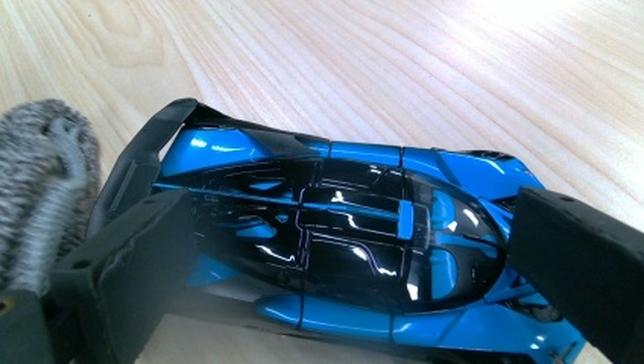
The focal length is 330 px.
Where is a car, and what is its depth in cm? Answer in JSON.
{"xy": [351, 231], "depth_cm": 8.9}
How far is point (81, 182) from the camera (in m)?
0.111
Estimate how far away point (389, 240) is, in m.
0.089
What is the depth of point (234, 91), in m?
0.161
